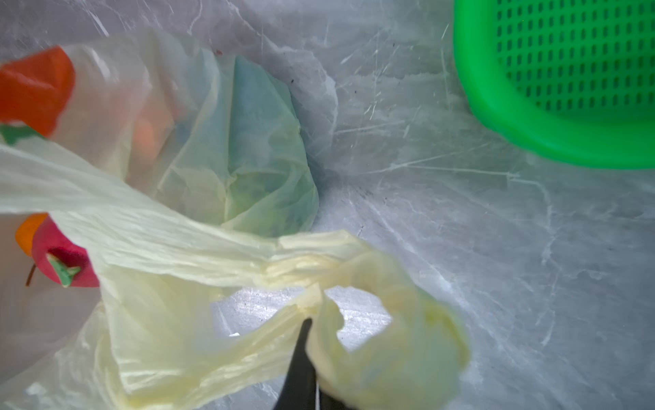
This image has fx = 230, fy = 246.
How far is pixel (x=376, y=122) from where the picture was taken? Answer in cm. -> approx. 21.2 cm
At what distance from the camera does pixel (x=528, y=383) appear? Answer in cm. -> approx. 18.4 cm
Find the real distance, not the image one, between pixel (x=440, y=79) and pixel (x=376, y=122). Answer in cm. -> approx. 6.2 cm
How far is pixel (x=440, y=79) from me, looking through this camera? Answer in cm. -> approx. 19.8 cm
